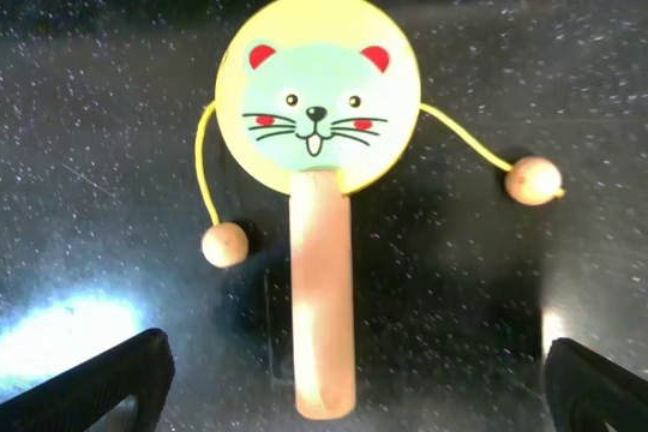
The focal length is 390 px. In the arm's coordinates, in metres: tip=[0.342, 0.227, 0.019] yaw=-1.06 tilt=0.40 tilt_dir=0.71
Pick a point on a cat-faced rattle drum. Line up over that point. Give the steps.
Cat-faced rattle drum: pixel (321, 180)
Going straight down, the gripper lands at: (359, 339)
Error right in the picture ~ -0.008 m
Error up in the picture ~ 0.040 m
Picture right, in the arm's axes = (cos(yaw), sin(yaw)) = (cos(-1.06), sin(-1.06)) = (0.489, -0.872)
Picture up, in the arm's axes = (-sin(yaw), cos(yaw)) = (0.872, 0.489)
Move = error right * picture right + error up * picture up = -0.008 * (0.489, -0.872) + 0.040 * (0.872, 0.489) = (0.031, 0.027) m
New position = tip + move = (0.342, 0.227) + (0.031, 0.027) = (0.373, 0.254) m
Length of the move = sqrt(0.031**2 + 0.027**2) = 0.041 m
Lined up to begin with (within 0.02 m)? 0.041 >= 0.02, so no
